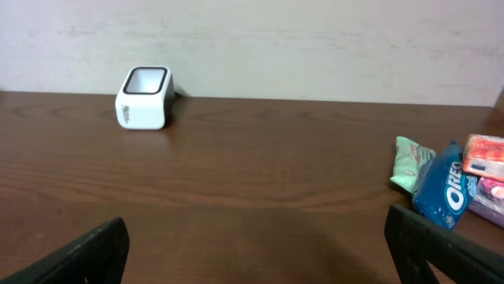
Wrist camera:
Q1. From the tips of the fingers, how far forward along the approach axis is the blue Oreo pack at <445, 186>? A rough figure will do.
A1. 18 cm

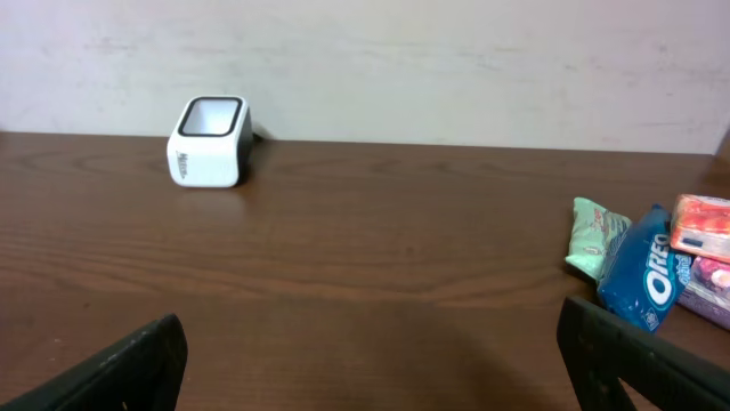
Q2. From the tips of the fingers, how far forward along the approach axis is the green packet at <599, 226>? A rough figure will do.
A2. 25 cm

